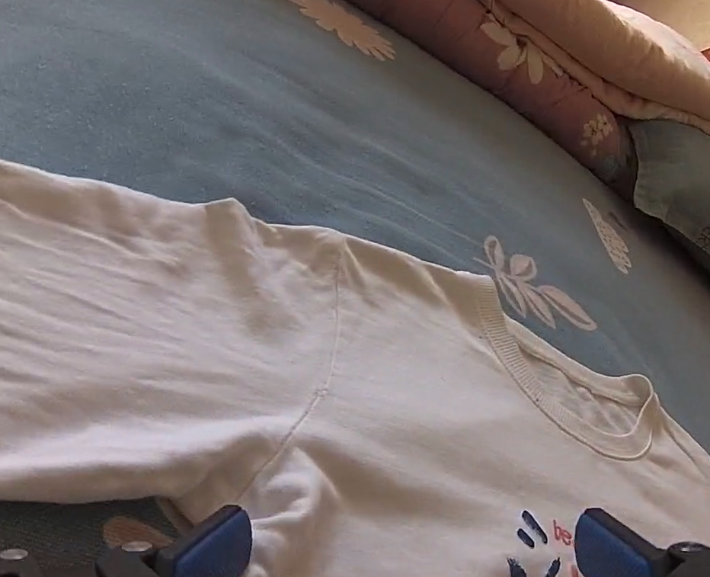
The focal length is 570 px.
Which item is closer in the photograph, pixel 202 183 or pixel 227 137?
pixel 202 183

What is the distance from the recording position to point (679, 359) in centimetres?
51.0

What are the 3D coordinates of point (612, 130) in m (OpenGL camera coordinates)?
(0.401, 0.266, -0.821)

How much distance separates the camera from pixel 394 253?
1.006ft

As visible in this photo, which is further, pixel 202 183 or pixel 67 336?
pixel 202 183

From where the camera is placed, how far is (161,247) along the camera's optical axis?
0.223 m

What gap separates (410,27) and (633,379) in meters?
0.558

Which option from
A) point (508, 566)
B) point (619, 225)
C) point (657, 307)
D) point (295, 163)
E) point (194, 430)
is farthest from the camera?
point (619, 225)

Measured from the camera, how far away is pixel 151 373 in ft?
0.586

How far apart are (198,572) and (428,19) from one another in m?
0.755

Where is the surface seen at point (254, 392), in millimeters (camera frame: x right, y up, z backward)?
(-36, -36, -198)

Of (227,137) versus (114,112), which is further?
(227,137)

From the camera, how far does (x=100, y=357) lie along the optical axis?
0.171m

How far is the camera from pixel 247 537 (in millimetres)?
130

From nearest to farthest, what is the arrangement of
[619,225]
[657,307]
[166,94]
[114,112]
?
[114,112] < [166,94] < [657,307] < [619,225]

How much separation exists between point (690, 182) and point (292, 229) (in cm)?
72.4

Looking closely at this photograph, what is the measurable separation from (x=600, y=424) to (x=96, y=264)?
0.980ft

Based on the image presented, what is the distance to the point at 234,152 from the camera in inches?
12.00

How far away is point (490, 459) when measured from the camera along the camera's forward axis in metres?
0.247

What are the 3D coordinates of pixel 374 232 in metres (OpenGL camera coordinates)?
(0.011, 0.033, -0.332)

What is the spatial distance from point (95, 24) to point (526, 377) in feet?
1.150

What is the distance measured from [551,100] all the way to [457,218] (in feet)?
1.609

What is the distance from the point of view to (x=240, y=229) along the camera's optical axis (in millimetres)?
249
